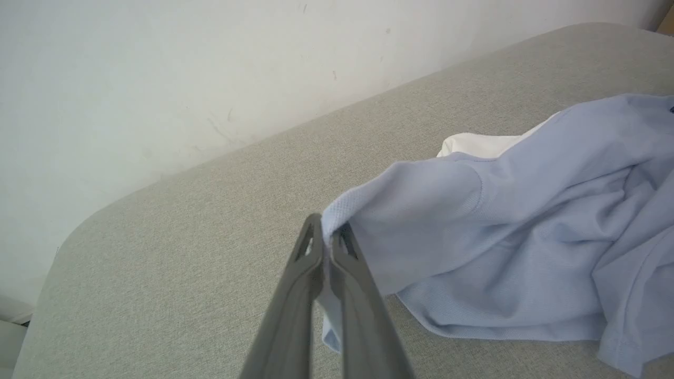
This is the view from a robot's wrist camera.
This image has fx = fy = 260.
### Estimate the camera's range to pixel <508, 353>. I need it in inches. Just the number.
6.9

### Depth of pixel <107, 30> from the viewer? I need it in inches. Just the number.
14.8

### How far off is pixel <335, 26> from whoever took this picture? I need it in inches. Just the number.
18.3

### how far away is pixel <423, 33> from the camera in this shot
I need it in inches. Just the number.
20.4

